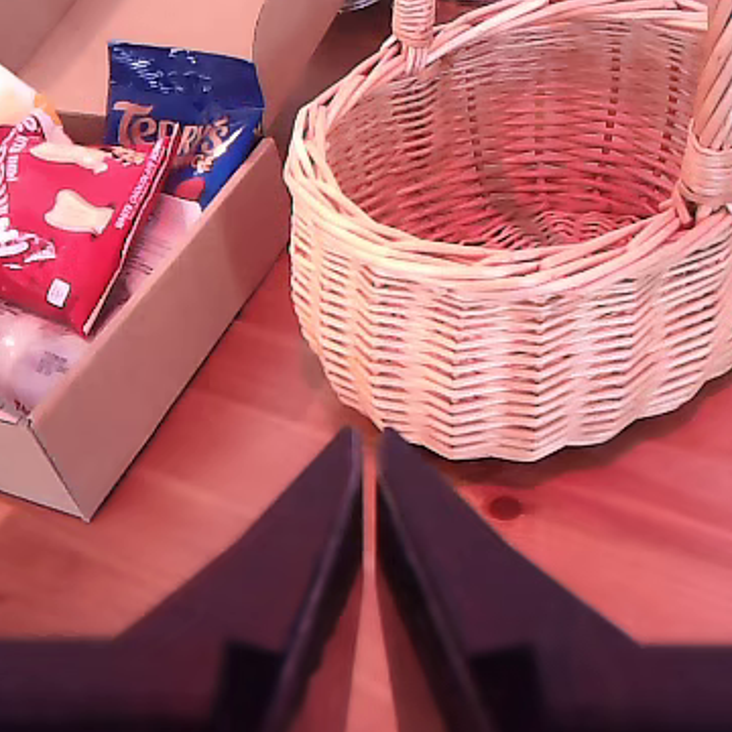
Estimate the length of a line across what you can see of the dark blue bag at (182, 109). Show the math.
Physical size ~ 7.6 cm
Edges: (175, 193), (188, 52)
Size in the image = sqrt((188 - 175)**2 + (193 - 52)**2) = 142 px
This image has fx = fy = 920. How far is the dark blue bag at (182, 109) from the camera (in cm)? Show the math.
Distance = focal length * physical size / size in the image = 920 * 7.6 / 142 = 49.2 cm
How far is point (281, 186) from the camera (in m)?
0.50
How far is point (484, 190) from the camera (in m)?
0.49
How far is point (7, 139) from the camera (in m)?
0.47
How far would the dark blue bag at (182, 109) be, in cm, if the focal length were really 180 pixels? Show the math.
Distance = focal length * physical size / size in the image = 180 * 7.6 / 142 = 9.6 cm
